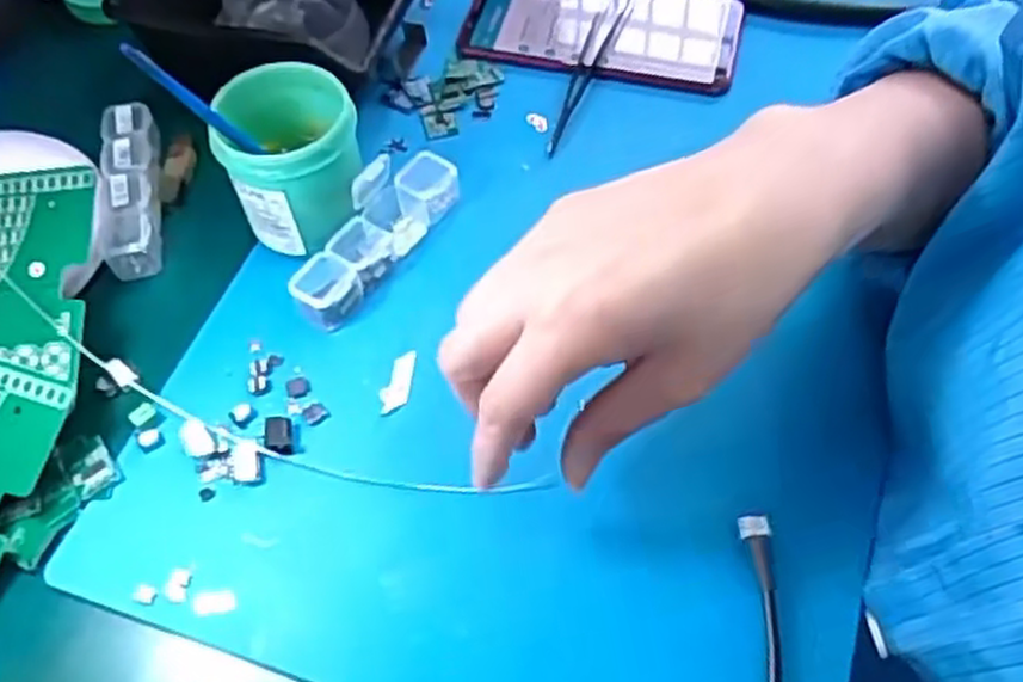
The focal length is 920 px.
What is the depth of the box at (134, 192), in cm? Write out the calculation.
Edges: (131, 102), (131, 281)
Real span ≈ 8.7 cm
Span in the image = 281 - 102 = 179 px
Depth = focal length · real span / span in the image = 920 · 8.7 / 179 = 44.7 cm
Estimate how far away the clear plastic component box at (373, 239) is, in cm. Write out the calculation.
Edges: (442, 157), (300, 309)
Real span ≈ 9.5 cm
Span in the image = √((442 - 300)² + (309 - 157)²) = 208 px
Depth = focal length · real span / span in the image = 920 · 9.5 / 208 = 42.0 cm
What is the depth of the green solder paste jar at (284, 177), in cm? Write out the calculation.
Edges: (286, 61), (286, 256)
Real span ≈ 8.8 cm
Span in the image = 256 - 61 = 195 px
Depth = focal length · real span / span in the image = 920 · 8.8 / 195 = 41.5 cm
